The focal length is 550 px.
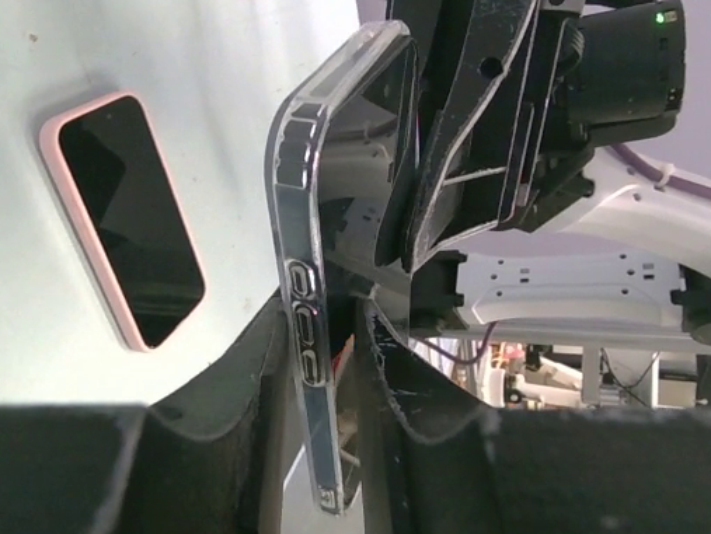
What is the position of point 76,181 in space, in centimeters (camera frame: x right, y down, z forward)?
(-14.5, -4.5, 27.6)

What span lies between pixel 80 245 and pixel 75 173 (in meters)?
0.042

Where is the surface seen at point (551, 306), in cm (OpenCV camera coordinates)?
(18.1, 3.6, 51.7)

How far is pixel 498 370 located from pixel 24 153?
1527 mm

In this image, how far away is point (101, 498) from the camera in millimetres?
31

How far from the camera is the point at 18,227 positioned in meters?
0.258

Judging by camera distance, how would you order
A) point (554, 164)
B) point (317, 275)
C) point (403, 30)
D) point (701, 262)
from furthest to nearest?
point (701, 262)
point (554, 164)
point (403, 30)
point (317, 275)

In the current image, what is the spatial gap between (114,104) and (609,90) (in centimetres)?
26.2

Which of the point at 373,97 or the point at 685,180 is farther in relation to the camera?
the point at 685,180

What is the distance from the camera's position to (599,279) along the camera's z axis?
1.639ft

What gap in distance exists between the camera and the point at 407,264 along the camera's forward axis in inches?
6.97

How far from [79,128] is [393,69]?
209 millimetres

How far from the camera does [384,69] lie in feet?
0.439

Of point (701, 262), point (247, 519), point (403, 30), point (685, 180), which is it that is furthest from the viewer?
point (701, 262)

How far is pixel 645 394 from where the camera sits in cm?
104.7

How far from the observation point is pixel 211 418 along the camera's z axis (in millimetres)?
71

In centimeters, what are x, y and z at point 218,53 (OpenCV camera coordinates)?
(-10.6, -16.5, 41.0)

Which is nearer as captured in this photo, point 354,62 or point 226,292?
point 354,62

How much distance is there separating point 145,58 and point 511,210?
9.84 inches

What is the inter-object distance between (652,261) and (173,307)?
1.312ft

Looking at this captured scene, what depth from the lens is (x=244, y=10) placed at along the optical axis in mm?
446

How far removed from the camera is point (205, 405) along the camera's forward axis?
7.7cm

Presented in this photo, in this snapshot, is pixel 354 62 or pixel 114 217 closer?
pixel 354 62
